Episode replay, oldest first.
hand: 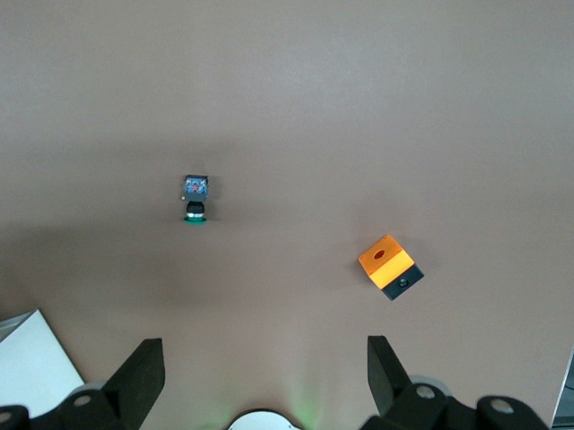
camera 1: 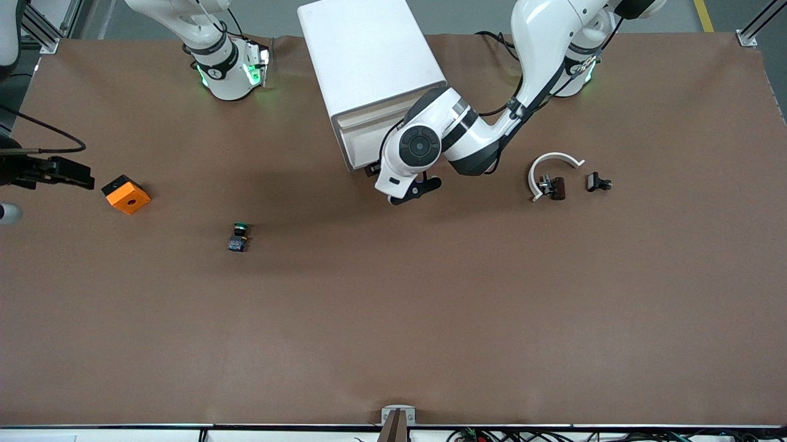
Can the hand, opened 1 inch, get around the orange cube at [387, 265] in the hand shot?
no

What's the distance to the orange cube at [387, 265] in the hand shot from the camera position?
~22.4 inches

